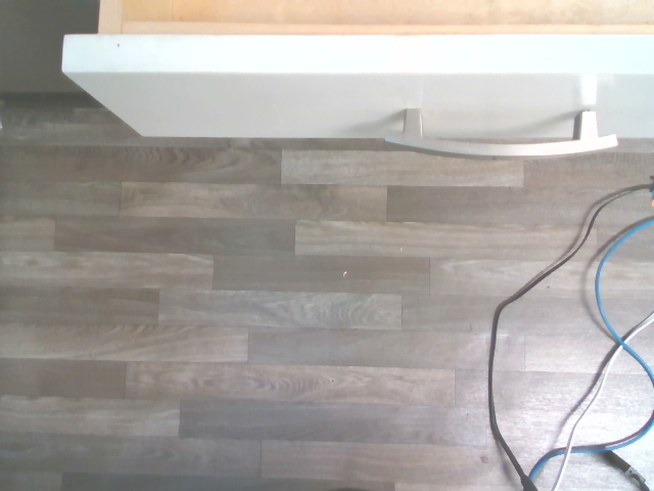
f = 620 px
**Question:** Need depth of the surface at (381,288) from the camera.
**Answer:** 1110 mm

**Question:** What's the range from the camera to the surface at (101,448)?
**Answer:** 1110 mm

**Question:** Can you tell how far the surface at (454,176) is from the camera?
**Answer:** 1117 mm

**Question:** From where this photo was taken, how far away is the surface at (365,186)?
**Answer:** 1123 mm

